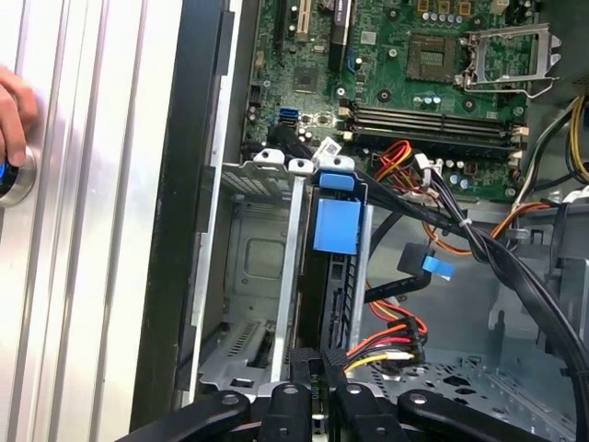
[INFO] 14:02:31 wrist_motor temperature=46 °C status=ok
What's the camera's distance to the point @ (333,293), in mm?
186
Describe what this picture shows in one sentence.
An opened desktop computer case with a green motherboard, drive bays and bundled cables sits beside a ribbed silver surface, with a black gripper at the bottom and a person's fingers at the left edge.
Let me know the depth of the silver ribbed metal counter @ (101,230). (in mm)
348
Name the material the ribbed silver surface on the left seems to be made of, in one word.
Metal
Work out how far the green circuit board @ (433,54) is from the camera's viewpoint. (in mm)
323
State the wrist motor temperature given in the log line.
46 °C
